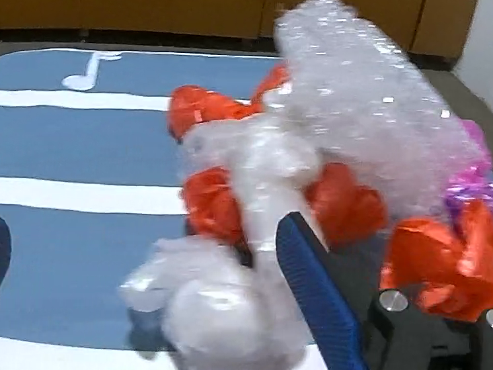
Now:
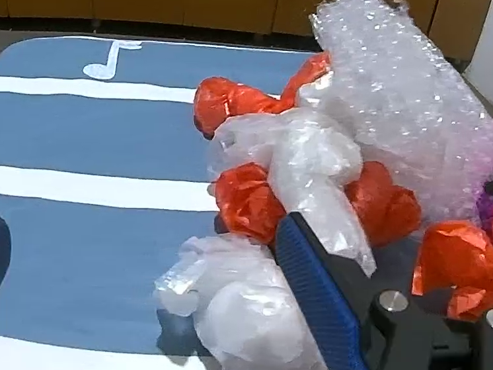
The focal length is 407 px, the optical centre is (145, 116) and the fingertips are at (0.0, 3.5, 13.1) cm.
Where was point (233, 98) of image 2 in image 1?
[204, 105]
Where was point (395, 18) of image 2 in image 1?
[348, 23]
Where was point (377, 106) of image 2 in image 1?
[333, 109]
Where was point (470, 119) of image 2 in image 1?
[430, 118]
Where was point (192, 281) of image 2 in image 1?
[153, 279]
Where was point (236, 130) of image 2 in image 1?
[203, 135]
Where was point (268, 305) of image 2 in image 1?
[223, 301]
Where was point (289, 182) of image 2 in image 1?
[244, 185]
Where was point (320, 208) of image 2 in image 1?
[273, 208]
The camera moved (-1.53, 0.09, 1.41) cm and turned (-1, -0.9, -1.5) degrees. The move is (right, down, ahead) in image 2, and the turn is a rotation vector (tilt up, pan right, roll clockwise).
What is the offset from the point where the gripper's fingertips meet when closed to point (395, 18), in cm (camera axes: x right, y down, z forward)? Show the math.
Same point in image 1: (348, 23)
Lens distortion: too large to triangulate
Estimated depth ≈ 23.4 cm
Right of the camera ≈ 17.1 cm
Down from the camera ≈ -6.7 cm
Offset = (right, down, depth) - fingertips = (17.1, -6.7, 23.4) - (0.0, 3.5, 13.1) = (17.1, -10.2, 10.3) cm
Between the fingers? no
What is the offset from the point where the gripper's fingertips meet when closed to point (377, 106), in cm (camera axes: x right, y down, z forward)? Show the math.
Same point in image 1: (333, 109)
Lens distortion: too large to triangulate
Estimated depth ≈ 20.0 cm
Right of the camera ≈ 12.9 cm
Down from the camera ≈ -0.6 cm
Offset = (right, down, depth) - fingertips = (12.9, -0.6, 20.0) - (0.0, 3.5, 13.1) = (12.9, -4.1, 6.9) cm
Between the fingers? no
